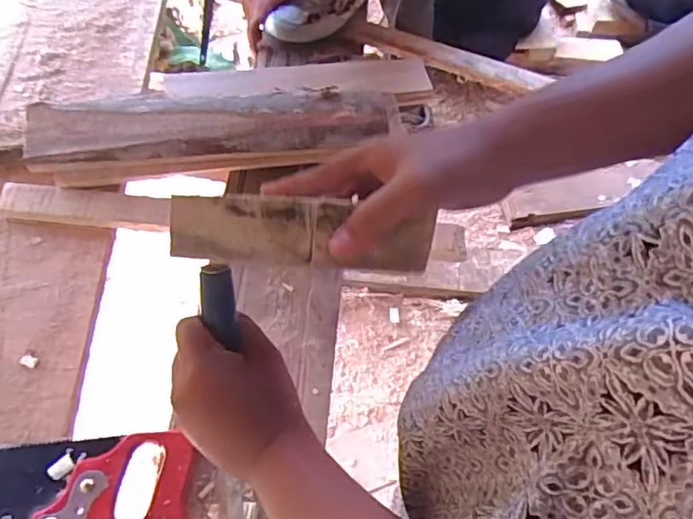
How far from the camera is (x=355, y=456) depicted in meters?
1.259

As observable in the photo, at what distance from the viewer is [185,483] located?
533mm

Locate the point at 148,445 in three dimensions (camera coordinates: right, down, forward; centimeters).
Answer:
(-18.7, 17.5, 54.5)

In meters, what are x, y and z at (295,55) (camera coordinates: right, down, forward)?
(-0.072, -0.290, 0.821)

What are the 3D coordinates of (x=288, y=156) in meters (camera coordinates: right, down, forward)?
(-0.070, -0.125, 0.701)

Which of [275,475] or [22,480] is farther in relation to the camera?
[22,480]

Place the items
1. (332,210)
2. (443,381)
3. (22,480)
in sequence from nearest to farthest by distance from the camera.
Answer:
1. (443,381)
2. (332,210)
3. (22,480)

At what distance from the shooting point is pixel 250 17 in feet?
2.731

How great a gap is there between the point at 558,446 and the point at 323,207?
0.208 meters

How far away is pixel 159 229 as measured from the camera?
0.670 metres

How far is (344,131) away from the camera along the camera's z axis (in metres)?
0.699

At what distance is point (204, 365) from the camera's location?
0.403m

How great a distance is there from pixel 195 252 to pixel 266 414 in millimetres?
122

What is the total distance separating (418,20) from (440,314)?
0.716m

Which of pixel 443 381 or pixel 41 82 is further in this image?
pixel 41 82

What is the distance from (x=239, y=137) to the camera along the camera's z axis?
0.682 metres

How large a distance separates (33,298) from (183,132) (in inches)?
9.65

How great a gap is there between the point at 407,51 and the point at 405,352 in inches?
29.54

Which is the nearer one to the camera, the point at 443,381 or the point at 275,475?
the point at 443,381

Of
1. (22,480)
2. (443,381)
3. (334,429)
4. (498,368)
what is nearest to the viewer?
(498,368)

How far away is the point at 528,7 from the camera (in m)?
1.563

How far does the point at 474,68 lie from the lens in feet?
2.750

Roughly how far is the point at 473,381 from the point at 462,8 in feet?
4.576
